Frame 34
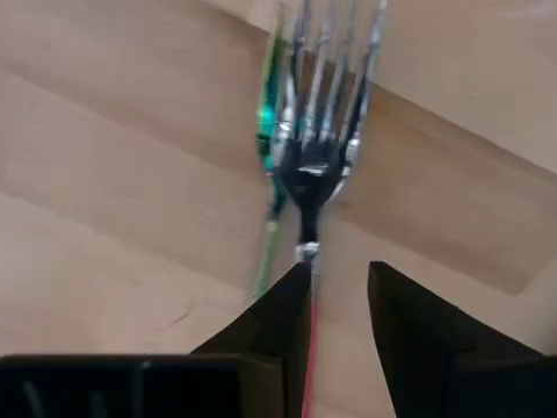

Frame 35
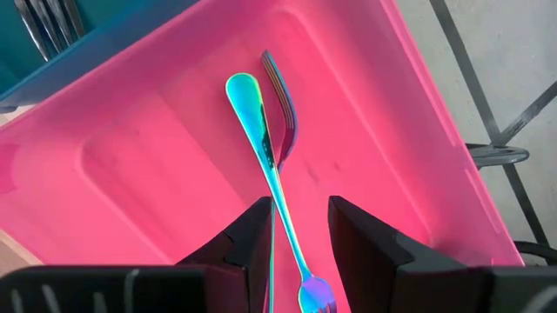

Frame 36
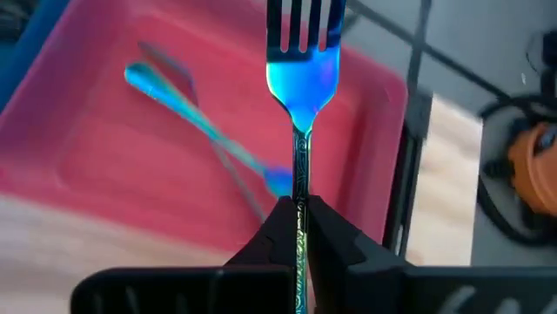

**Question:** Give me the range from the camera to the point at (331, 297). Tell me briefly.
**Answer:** Approximately 7.3 centimetres.

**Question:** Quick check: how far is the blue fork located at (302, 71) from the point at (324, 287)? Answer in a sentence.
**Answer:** I'd say 6.5 centimetres.

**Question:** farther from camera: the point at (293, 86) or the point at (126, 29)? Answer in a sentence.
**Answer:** The point at (126, 29) is deeper.

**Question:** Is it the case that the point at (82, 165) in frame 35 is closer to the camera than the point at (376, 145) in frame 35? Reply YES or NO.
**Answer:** YES

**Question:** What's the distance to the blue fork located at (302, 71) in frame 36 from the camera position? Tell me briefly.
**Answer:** 9.0 centimetres from the camera.

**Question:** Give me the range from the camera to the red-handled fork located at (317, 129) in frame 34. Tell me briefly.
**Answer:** Looks like 11.0 centimetres.

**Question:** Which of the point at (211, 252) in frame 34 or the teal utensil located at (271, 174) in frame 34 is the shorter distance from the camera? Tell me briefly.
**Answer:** The teal utensil located at (271, 174) in frame 34, it seems.

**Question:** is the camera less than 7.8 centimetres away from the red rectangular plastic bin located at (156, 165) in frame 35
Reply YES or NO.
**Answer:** NO

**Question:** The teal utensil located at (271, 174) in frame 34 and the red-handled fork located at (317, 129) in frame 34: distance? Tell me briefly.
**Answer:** Roughly 2.0 centimetres in a straight line.

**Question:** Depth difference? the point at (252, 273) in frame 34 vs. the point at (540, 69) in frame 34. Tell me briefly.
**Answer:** 4.5 centimetres farther.

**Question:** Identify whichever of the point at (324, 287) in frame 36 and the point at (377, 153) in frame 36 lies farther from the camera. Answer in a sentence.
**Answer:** I think the point at (377, 153) in frame 36.

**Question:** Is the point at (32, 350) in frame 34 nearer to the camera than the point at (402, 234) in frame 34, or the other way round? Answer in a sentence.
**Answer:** The closer one is the point at (402, 234) in frame 34.

